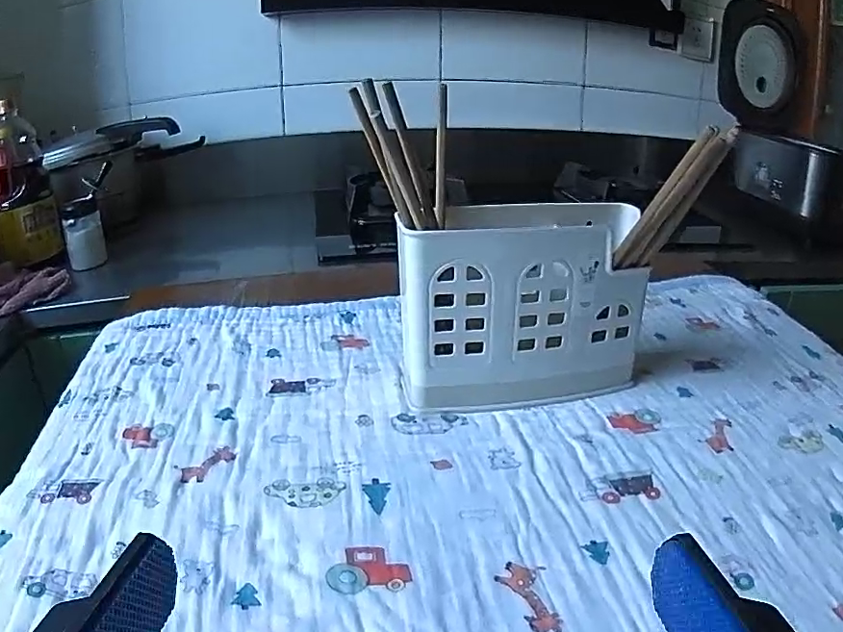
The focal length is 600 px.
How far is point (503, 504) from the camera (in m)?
0.359
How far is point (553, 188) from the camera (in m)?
1.216
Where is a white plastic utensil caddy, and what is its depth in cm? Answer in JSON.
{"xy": [517, 313], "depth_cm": 42.2}
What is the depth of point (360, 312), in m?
0.617
